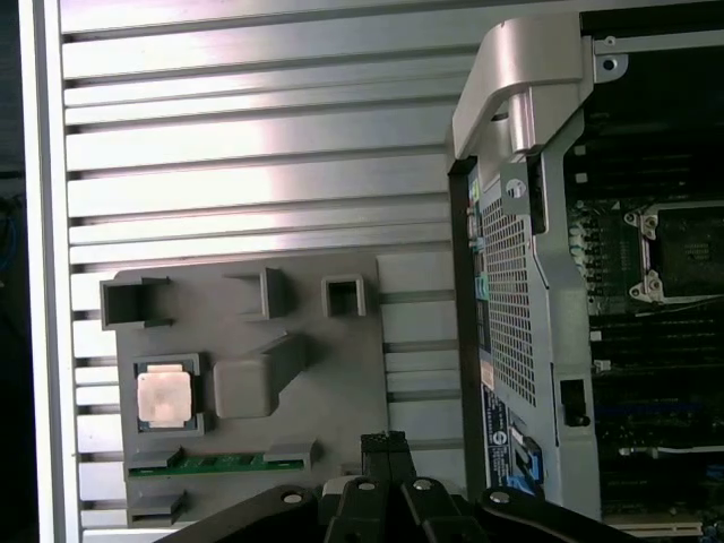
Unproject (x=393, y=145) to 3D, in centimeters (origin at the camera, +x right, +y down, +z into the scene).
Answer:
(2.7, -10.6, 36.5)

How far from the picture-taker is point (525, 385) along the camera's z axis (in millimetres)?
229

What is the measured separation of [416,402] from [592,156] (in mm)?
229

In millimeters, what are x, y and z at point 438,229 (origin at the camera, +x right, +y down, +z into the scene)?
(63, -38, 362)

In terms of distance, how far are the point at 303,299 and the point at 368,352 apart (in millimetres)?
67

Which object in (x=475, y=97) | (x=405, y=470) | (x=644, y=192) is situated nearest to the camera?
(x=405, y=470)

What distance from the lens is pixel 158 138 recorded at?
0.38 metres

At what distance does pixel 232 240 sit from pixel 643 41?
299 mm

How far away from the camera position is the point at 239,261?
14.39 inches

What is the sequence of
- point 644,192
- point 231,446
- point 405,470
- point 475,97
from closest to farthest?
point 405,470 → point 475,97 → point 644,192 → point 231,446

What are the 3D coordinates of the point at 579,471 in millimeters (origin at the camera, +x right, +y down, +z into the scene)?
(92, 82, 187)

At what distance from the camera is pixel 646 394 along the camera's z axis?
0.33 metres

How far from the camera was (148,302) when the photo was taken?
1.207 ft

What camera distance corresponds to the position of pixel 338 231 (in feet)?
1.20

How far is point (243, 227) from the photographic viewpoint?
14.60 inches

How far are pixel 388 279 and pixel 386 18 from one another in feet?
0.71

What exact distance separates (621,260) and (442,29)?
231 mm

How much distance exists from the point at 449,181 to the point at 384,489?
27.4cm

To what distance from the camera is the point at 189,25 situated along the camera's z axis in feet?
1.24

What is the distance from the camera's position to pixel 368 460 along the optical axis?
14.1 centimetres

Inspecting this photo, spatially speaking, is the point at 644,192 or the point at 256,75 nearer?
the point at 644,192

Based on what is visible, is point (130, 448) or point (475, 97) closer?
point (475, 97)

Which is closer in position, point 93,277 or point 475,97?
point 475,97
